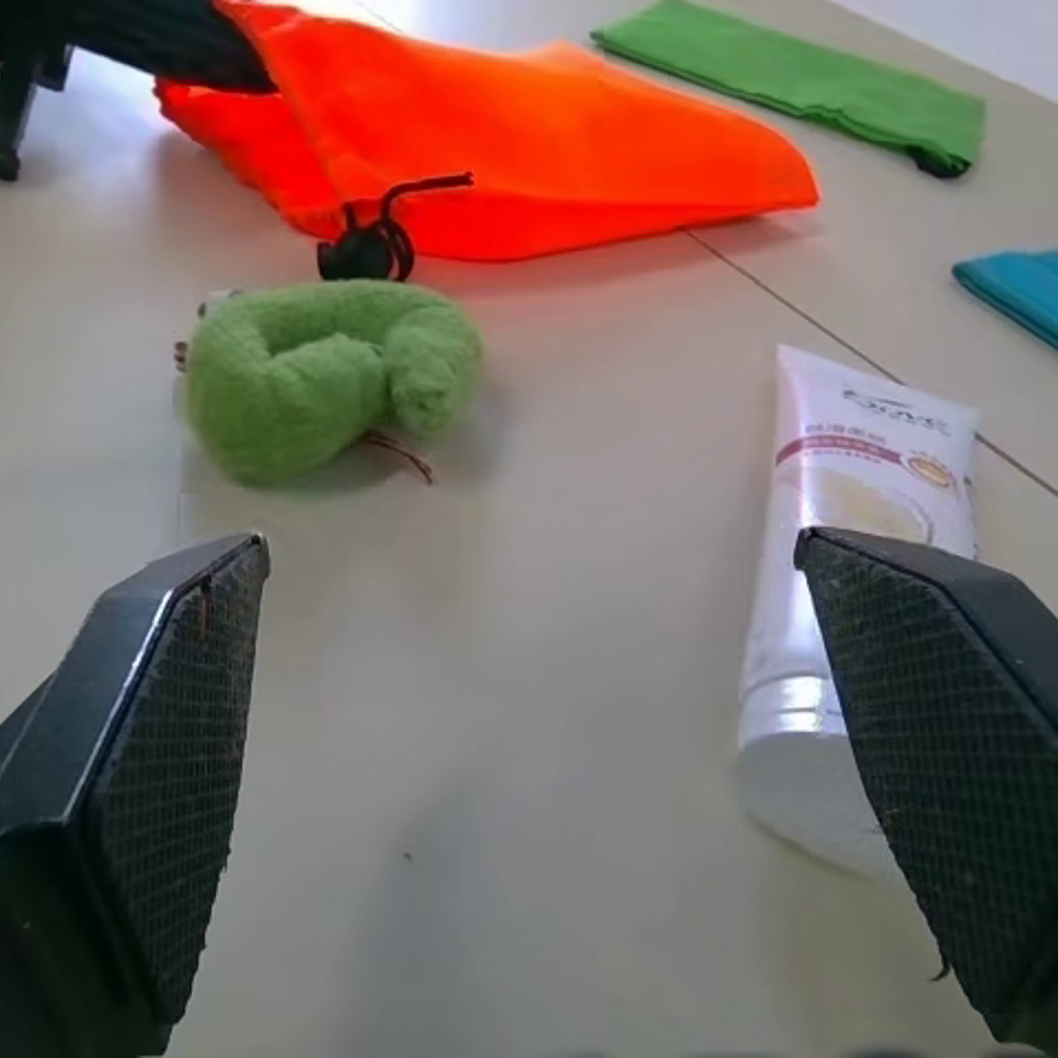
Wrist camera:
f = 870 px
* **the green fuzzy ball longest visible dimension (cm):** 7
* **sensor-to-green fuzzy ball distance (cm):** 19
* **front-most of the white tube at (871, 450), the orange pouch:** white tube
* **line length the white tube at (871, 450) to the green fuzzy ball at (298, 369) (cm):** 15
